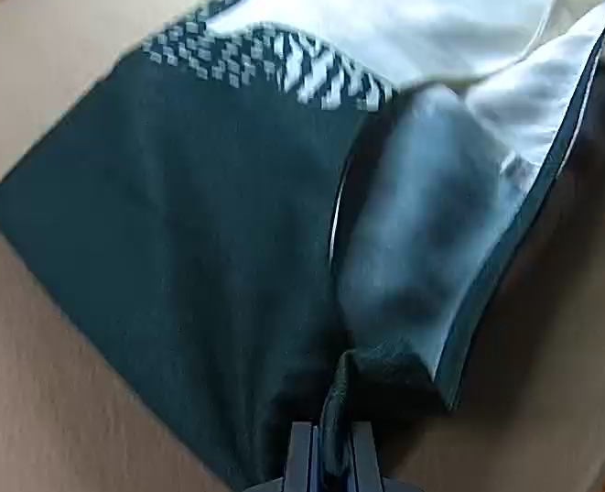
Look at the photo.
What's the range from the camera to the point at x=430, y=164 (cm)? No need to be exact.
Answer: I'd estimate 17 centimetres.
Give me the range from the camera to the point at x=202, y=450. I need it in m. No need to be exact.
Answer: Roughly 0.13 metres from the viewpoint.
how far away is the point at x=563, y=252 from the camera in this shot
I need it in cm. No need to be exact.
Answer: The camera is 18 centimetres from the point at x=563, y=252.
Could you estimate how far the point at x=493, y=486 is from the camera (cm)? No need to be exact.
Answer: About 13 centimetres from the camera.
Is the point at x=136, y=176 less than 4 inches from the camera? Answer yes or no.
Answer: no
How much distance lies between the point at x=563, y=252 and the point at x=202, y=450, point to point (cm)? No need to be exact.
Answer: Somewhere around 13 centimetres.
